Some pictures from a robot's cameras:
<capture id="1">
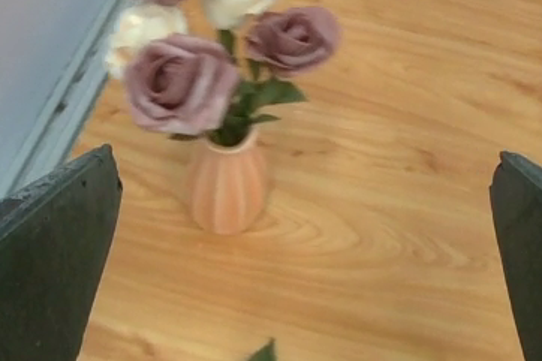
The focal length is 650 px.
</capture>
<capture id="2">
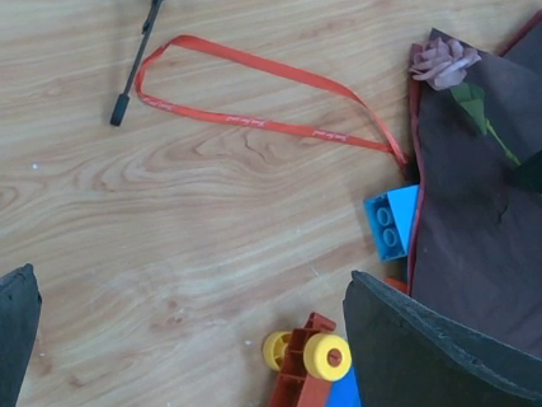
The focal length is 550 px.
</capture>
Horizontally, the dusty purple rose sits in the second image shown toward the right.
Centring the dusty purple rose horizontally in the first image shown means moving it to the right.
